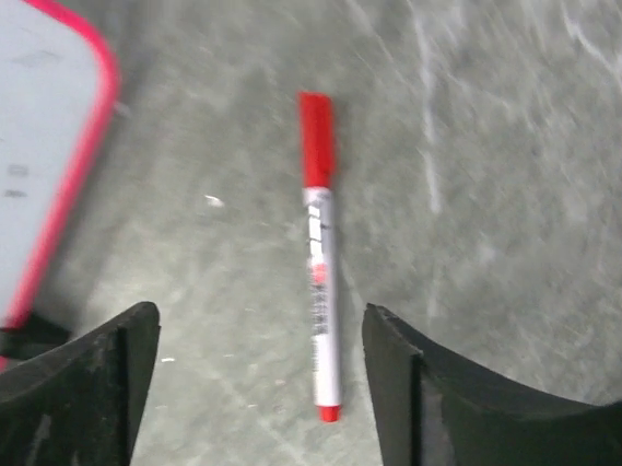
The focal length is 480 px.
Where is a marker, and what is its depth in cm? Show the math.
Location: (314, 101)
Edges: (315, 93), (331, 421)
Size in pixels = √((331 - 315)² + (421 - 93)²) = 328 px
Real size ≈ 14.0 cm
Depth = focal length · real size / size in pixels = 480 · 14.0 / 328 = 20.5 cm
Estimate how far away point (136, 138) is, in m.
0.230
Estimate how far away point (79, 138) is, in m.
0.204
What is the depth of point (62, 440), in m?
0.090
